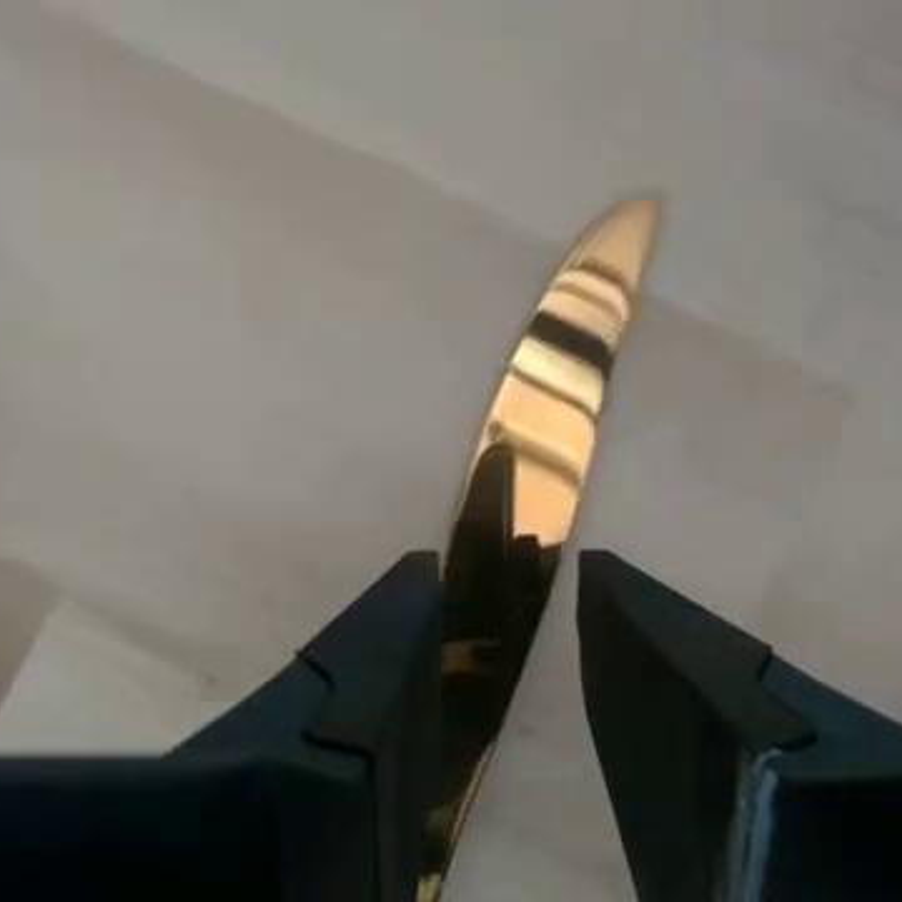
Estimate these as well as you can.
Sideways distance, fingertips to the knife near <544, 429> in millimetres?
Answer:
right by 8
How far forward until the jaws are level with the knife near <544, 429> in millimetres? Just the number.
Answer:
42
